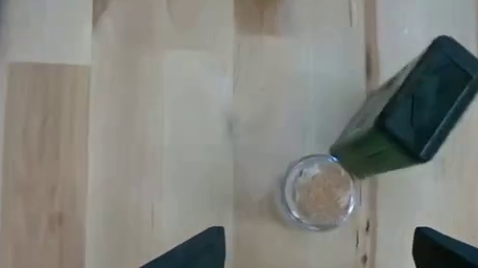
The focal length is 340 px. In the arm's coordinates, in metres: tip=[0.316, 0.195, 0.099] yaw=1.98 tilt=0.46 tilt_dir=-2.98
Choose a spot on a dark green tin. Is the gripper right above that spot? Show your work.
Dark green tin: pixel (414, 104)
Going straight down, the gripper lands at: (284, 226)
Error right in the image: about 0.048 m
Error up in the image: about 0.056 m
Image right, in the arm's axes = (cos(yaw), sin(yaw)) = (cos(1.98), sin(1.98)) = (-0.398, 0.917)
Image up, in the arm's axes = (-sin(yaw), cos(yaw)) = (-0.917, -0.398)
Move = error right * image right + error up * image up = 0.048 * (-0.398, 0.917) + 0.056 * (-0.917, -0.398) = (-0.070, 0.022) m
Goal = tip + move = (0.316, 0.195) + (-0.070, 0.022) = (0.246, 0.217) m
Distance to move = sqrt((-0.070)^2 + 0.022^2) = 0.073 m
Lined up (within 0.02 m)? 0.073 >= 0.02, so no
